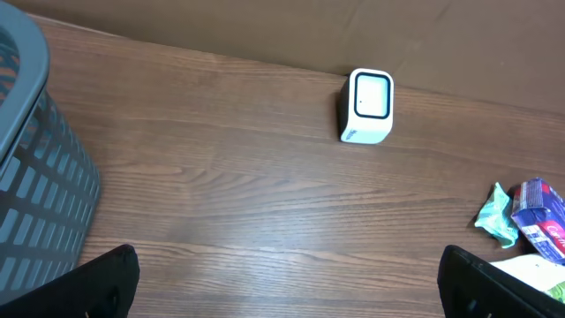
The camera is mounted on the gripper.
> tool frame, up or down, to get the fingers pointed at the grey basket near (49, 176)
down
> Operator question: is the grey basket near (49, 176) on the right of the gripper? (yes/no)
no
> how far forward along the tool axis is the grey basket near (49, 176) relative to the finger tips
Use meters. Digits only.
0.177
